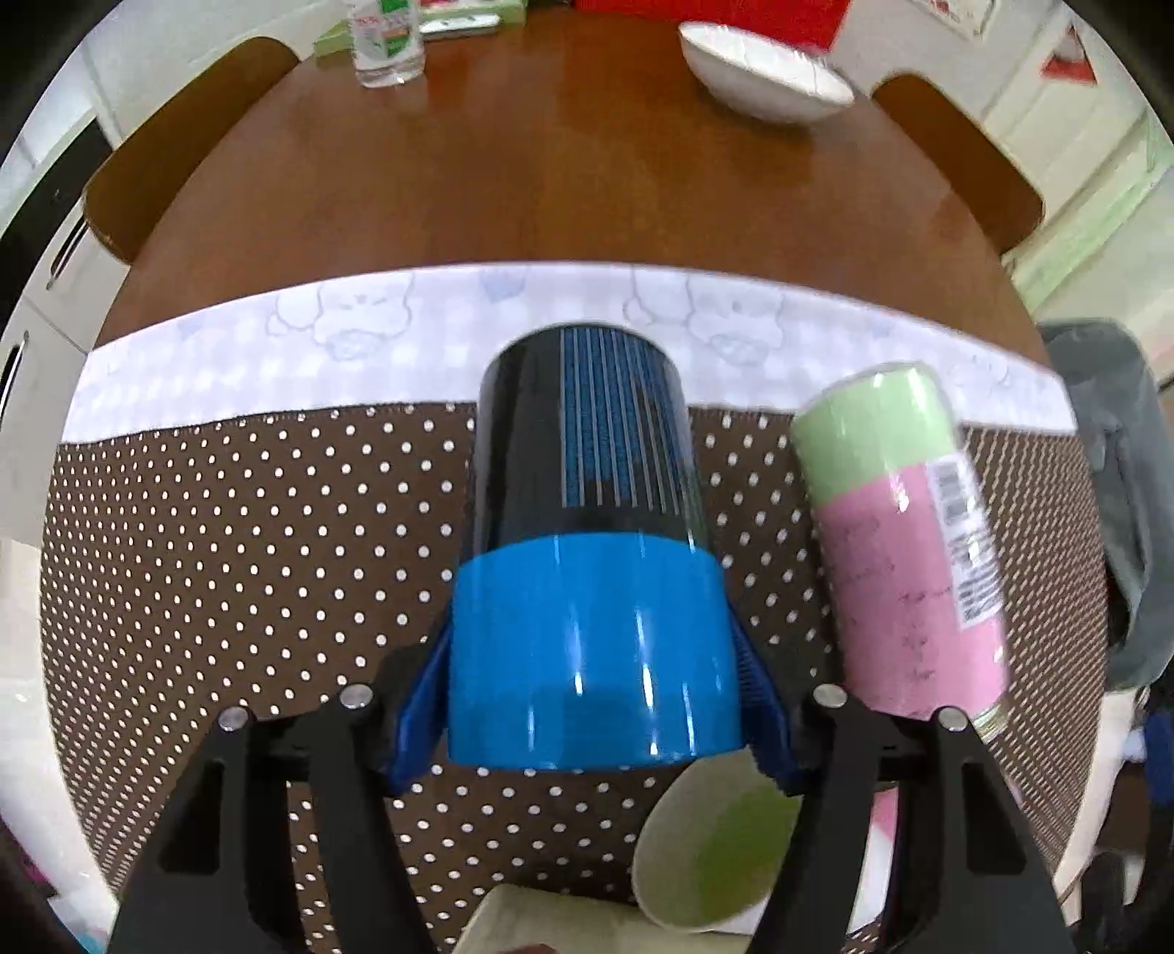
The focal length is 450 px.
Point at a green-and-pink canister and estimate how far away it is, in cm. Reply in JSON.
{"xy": [899, 543], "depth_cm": 13.3}
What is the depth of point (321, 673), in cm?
15.5
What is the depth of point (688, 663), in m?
0.081
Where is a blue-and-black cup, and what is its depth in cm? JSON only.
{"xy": [587, 557], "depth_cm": 8.5}
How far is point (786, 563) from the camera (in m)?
0.184
